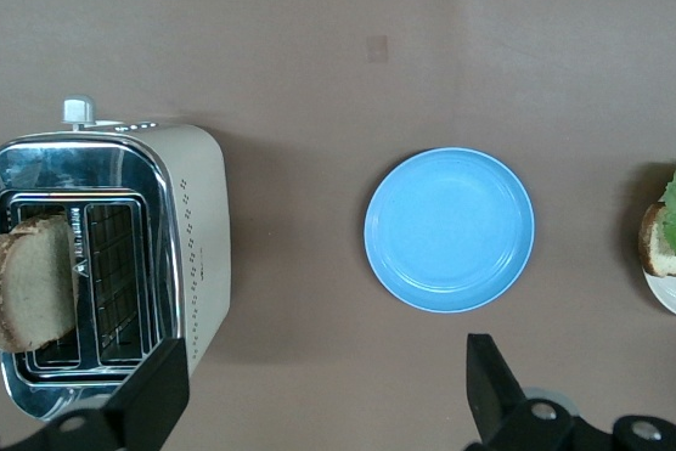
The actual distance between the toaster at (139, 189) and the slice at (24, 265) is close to 3.9 in.
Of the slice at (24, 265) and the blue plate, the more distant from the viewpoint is the blue plate.
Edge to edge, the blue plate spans 7.8 in.
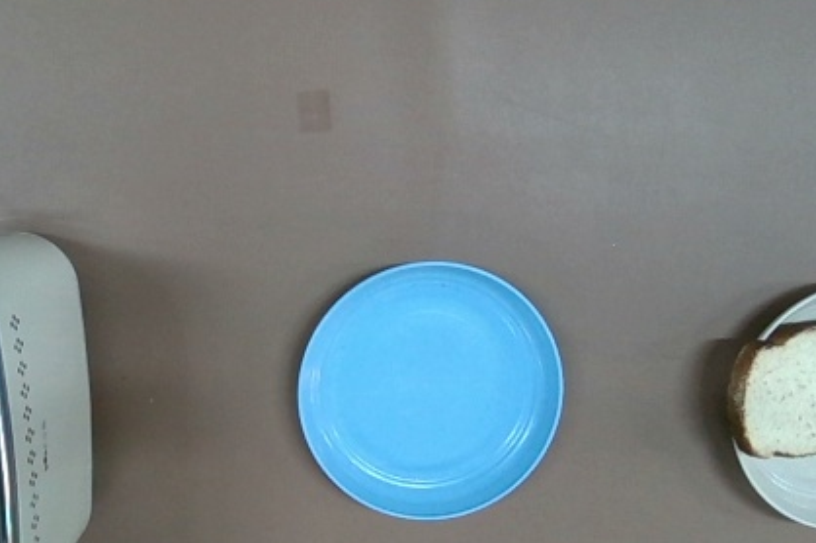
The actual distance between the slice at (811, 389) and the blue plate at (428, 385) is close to 11.2 in.
